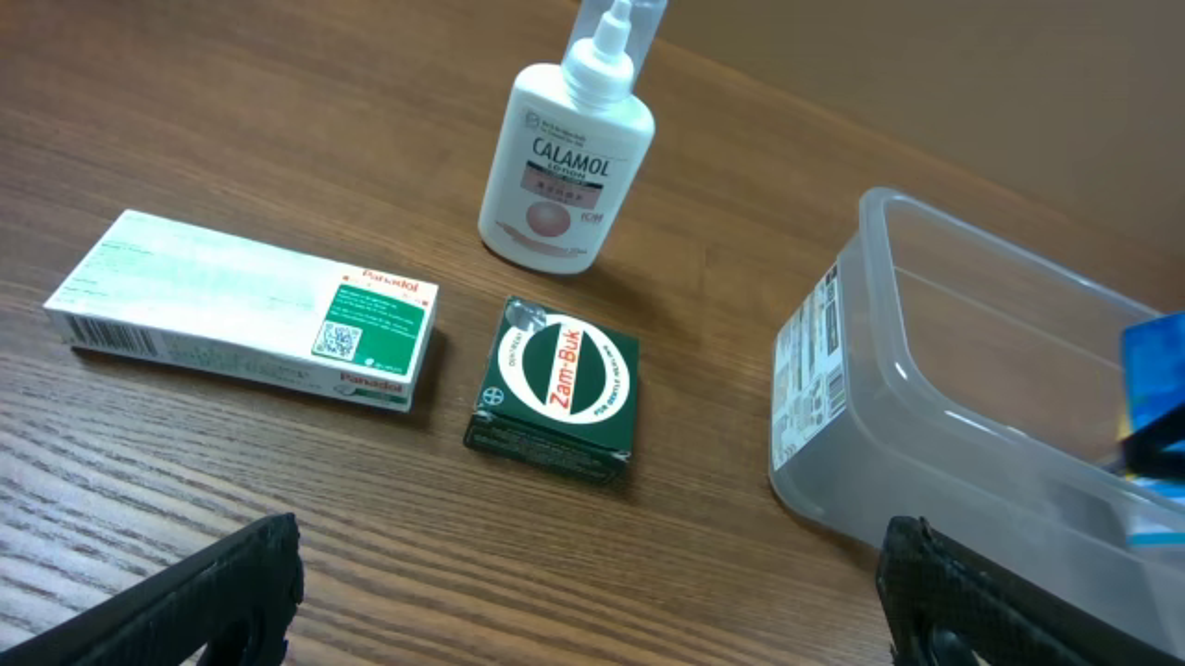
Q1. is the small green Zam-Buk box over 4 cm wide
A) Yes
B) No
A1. A

